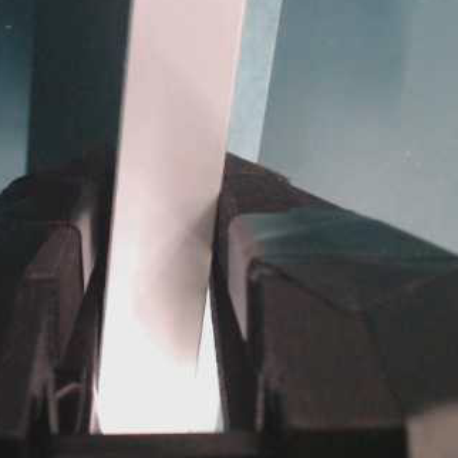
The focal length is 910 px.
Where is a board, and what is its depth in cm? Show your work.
Pixel: (181, 101)
Endpoints: (122, 103), (231, 113)
Size in pixels = √((231 − 122)² + (113 − 103)²) = 109 px
Real size ≈ 1.5 cm
Distance from the camera = focal length × real size ÷ size in pixels = 910 × 1.5 ÷ 109 = 12.5 cm
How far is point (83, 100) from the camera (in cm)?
16.7
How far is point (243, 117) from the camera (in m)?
0.17
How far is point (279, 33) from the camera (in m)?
0.17
